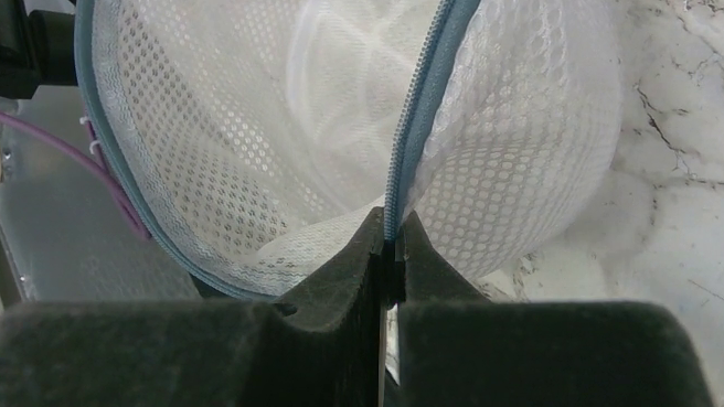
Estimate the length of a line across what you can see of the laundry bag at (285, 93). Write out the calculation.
Actual size: about 18.1 cm
Edge pixels: (84, 93), (619, 93)
Size in pixels = 619 - 84 = 535 px
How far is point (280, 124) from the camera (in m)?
0.216
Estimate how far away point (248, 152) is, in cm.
20.3
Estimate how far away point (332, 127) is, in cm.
22.6
